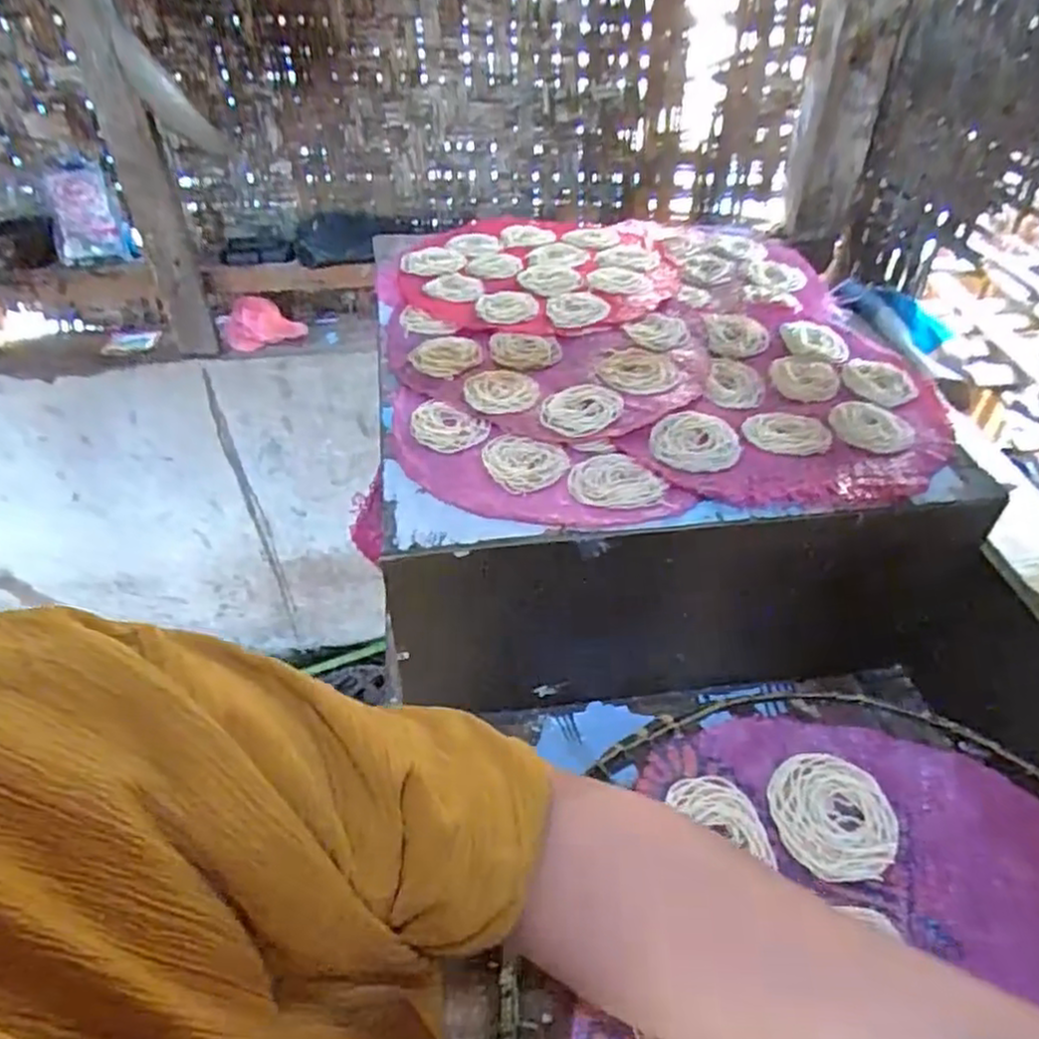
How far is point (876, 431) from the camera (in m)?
0.66
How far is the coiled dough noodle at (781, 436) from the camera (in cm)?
65.2
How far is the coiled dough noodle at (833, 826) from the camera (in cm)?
43.2
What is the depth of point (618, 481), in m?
0.60
